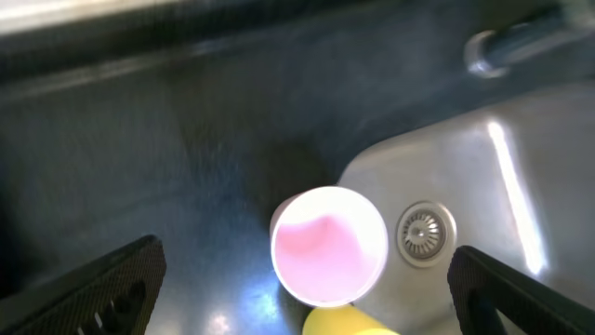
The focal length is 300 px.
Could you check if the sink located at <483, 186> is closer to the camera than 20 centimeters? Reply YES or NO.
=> NO
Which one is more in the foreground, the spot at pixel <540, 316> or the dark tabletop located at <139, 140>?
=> the spot at pixel <540, 316>
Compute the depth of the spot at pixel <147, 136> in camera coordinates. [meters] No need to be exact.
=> 0.24 meters
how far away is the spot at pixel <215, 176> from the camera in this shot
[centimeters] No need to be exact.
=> 25 centimeters
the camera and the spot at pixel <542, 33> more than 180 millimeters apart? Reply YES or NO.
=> YES
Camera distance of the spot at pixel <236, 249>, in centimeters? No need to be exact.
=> 25 centimeters
